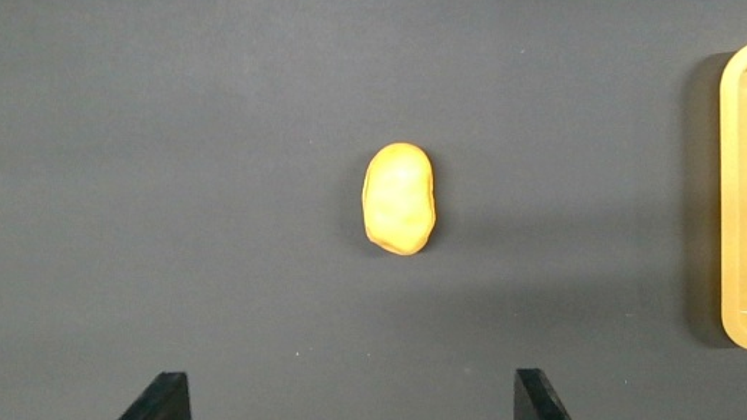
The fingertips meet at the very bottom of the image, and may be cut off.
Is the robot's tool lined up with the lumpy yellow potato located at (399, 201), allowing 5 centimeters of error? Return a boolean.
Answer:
true
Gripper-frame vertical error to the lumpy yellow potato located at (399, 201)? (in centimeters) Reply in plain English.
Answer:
The up/down offset of the lumpy yellow potato located at (399, 201) from the tool axis, in the gripper's own frame, is 3.4 centimeters up.
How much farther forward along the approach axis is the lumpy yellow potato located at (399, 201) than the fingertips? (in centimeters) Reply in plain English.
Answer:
The approach-axis offset between the TCP and the lumpy yellow potato located at (399, 201) is 28.3 centimeters.
